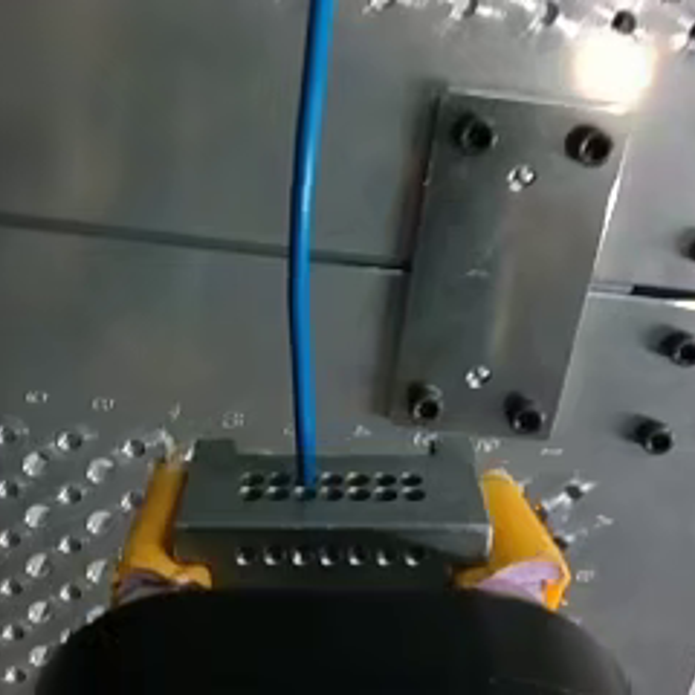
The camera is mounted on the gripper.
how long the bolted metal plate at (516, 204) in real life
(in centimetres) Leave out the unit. 9.5
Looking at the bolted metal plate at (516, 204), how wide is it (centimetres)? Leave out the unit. 4.8
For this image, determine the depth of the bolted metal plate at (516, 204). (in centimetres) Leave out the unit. 23.4
